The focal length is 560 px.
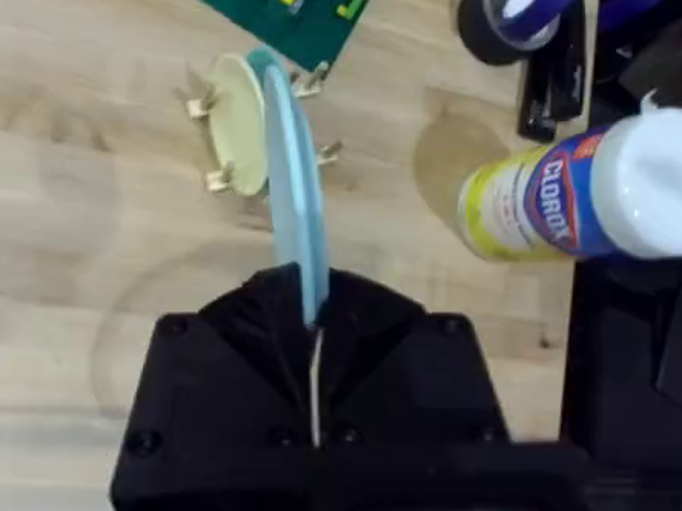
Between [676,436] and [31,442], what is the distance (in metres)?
1.272

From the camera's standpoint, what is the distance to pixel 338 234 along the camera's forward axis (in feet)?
1.812

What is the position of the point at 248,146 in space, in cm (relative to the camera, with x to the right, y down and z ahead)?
(-7.5, -8.8, 44.8)

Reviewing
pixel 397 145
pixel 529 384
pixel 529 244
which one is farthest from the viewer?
pixel 529 384

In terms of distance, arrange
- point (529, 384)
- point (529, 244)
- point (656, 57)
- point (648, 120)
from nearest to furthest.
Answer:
1. point (648, 120)
2. point (529, 244)
3. point (529, 384)
4. point (656, 57)

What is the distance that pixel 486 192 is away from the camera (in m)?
0.547

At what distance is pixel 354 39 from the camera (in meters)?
0.568

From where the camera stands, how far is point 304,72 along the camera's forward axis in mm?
546

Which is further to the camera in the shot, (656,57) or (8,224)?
(656,57)

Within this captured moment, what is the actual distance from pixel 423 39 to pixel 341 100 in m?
0.119

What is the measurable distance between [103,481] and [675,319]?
91.3 cm

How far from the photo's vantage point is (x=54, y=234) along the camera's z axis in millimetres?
464

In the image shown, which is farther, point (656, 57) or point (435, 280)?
point (656, 57)

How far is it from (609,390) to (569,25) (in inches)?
33.48

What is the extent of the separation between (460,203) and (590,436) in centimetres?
83.6

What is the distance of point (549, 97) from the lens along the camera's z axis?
60.5cm

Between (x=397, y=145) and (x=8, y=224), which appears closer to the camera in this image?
(x=8, y=224)

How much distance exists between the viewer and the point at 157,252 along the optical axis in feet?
1.615

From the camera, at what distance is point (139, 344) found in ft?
1.586

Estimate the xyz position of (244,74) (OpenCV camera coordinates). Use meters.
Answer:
(-0.073, -0.138, 0.420)

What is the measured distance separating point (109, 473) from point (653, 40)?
5.622 ft

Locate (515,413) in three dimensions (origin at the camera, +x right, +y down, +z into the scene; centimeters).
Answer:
(18.4, 16.8, 61.2)

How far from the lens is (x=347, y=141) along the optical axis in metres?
0.560
